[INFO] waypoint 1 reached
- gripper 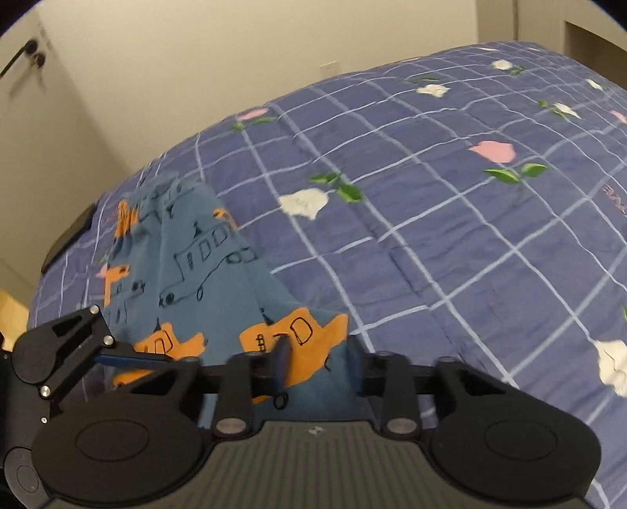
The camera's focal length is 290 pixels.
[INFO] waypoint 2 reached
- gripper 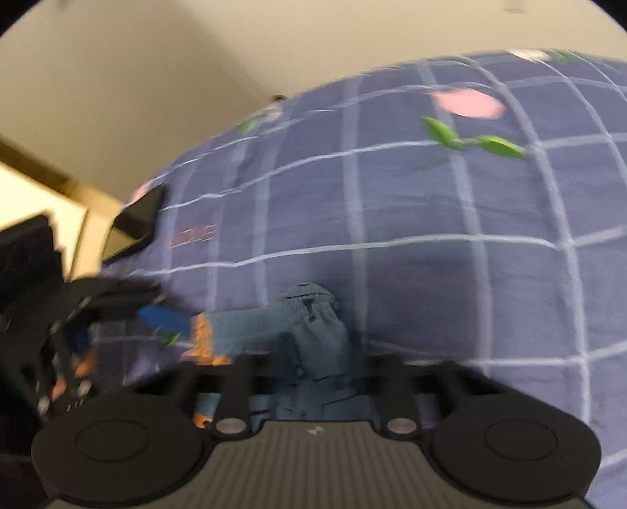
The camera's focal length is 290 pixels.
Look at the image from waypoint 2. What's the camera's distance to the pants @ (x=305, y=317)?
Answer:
12.9 centimetres
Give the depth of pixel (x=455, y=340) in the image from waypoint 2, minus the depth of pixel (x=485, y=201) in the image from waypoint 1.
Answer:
-8.6 centimetres
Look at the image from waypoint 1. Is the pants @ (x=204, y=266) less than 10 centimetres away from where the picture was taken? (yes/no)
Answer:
No
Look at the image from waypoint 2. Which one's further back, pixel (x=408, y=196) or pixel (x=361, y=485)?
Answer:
Pixel (x=408, y=196)
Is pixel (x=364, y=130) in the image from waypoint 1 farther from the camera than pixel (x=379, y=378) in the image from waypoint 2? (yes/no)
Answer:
Yes
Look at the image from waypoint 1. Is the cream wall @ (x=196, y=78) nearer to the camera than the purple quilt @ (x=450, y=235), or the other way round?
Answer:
The purple quilt
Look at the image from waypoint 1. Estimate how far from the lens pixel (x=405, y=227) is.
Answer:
20.8 centimetres
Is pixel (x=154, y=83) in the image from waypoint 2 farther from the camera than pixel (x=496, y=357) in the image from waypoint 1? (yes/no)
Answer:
Yes
